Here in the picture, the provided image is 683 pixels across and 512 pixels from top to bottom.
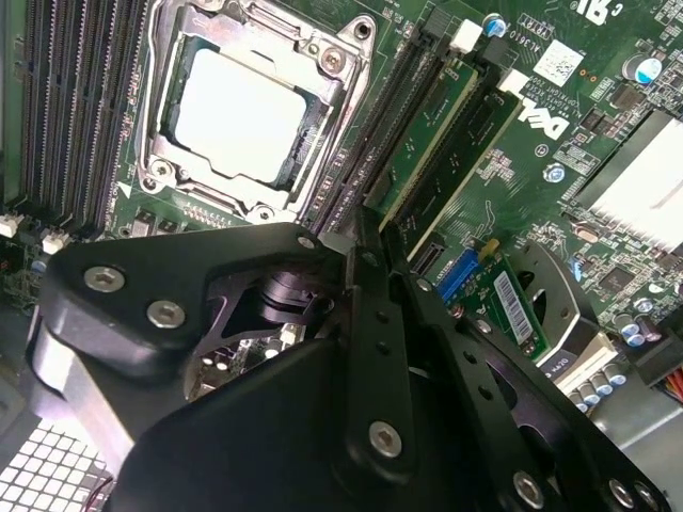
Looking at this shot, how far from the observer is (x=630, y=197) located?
0.16 metres

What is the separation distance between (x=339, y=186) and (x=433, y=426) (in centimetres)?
11.6

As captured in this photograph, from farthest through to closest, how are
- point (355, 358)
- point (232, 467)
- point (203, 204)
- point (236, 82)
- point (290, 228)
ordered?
point (203, 204) → point (236, 82) → point (290, 228) → point (355, 358) → point (232, 467)

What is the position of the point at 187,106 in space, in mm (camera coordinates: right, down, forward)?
(-57, -55, 158)

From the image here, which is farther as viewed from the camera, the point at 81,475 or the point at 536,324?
the point at 81,475

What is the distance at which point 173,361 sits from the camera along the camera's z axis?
7.0 cm

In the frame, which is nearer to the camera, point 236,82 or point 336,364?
point 336,364

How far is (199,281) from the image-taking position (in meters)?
0.08

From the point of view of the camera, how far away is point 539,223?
18.3 centimetres

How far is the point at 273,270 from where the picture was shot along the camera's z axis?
107 mm

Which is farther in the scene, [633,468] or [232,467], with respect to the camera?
[633,468]

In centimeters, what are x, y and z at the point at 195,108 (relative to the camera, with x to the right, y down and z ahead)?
(-5.4, -5.4, 15.8)

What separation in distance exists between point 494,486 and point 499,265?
0.383ft

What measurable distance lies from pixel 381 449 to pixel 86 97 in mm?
170

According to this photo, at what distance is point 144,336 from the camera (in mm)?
68

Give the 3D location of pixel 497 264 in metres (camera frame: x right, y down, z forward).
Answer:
(0.064, 0.005, 0.170)

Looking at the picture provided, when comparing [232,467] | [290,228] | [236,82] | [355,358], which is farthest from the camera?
[236,82]

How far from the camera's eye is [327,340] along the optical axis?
91mm

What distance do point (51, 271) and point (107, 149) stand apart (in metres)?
0.12

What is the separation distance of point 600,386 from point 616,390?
0.70 inches

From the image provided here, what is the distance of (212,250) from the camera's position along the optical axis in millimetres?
95

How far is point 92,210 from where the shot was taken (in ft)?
0.63

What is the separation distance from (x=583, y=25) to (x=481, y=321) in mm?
107
